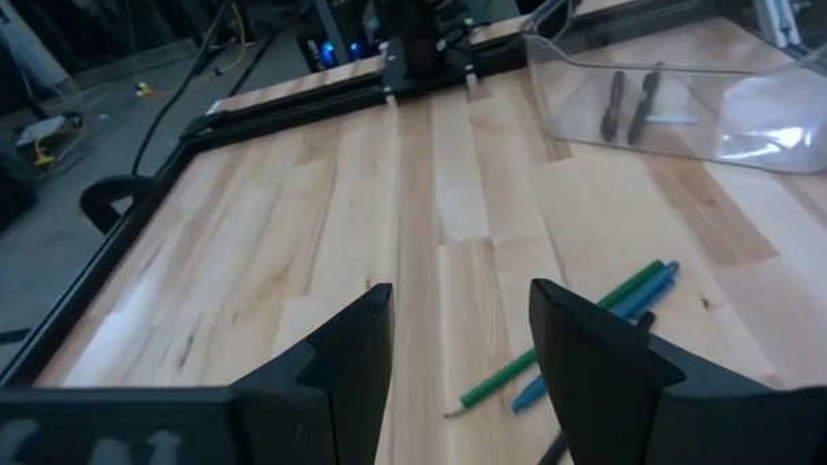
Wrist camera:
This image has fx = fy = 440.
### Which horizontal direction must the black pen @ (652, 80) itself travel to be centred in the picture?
left

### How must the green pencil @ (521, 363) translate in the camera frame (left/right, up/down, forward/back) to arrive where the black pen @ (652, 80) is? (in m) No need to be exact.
right 0.12, up 0.20, forward 0.07

